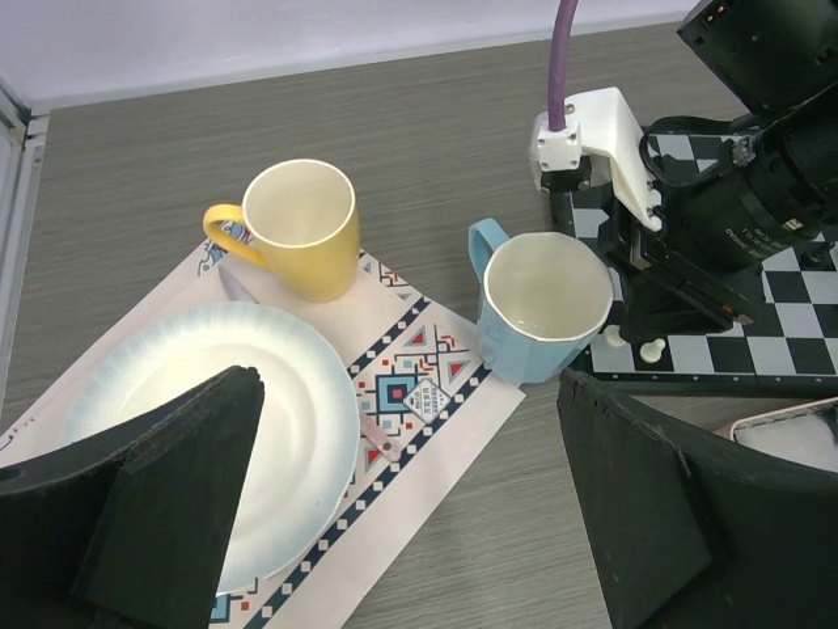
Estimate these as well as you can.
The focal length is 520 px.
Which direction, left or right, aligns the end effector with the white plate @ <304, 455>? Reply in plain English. It's left for the white plate.
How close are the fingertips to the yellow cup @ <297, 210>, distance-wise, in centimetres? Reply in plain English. Looks like 30.5 centimetres.
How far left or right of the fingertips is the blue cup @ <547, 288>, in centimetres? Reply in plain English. For the blue cup @ <547, 288>: 10.1 centimetres right.
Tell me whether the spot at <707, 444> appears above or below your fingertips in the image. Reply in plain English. In the image, the spot at <707, 444> is below the fingertips.
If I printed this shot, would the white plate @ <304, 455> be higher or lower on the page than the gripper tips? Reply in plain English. In the shot, the white plate @ <304, 455> appears lower than the gripper tips.
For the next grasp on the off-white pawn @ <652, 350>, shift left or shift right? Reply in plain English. Easy: right.
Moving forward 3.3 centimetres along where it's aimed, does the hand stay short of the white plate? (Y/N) Y
